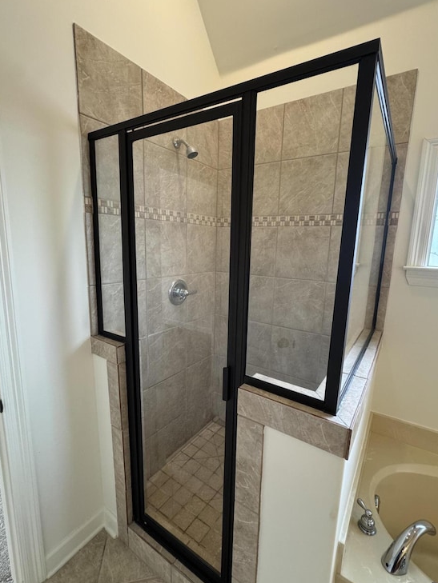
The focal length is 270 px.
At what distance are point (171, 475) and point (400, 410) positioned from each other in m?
1.39

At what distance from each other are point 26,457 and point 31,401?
0.74 feet

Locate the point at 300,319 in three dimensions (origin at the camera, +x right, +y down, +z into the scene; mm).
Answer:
(464, 158, 1545)

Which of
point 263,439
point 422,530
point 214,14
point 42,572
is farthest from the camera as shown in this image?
point 214,14

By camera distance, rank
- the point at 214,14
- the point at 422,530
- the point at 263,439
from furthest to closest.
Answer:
the point at 214,14 > the point at 422,530 > the point at 263,439

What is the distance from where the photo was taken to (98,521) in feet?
4.73

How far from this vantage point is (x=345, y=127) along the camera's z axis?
1.13m

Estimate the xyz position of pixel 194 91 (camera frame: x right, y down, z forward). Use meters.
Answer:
(-0.15, -1.24, 1.71)

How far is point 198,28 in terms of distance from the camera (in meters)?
1.66

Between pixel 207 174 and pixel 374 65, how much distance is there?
941 millimetres

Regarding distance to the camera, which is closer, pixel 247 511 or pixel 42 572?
pixel 247 511

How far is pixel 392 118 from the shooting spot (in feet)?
4.61

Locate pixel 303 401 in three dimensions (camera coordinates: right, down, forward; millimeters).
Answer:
(245, 321, 792)

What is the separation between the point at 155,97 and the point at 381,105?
1.14 m

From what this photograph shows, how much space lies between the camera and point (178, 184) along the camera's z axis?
1.54 meters

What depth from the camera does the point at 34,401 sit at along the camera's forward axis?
1.14 m

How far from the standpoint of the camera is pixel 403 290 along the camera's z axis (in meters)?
1.48

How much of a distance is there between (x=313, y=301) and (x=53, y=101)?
56.6 inches

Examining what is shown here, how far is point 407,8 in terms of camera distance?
1.30 metres

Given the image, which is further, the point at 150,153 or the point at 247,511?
the point at 150,153

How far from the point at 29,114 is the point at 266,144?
0.96 m

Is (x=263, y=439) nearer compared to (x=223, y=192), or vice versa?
(x=263, y=439)

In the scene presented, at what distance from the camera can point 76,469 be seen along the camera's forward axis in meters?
1.32
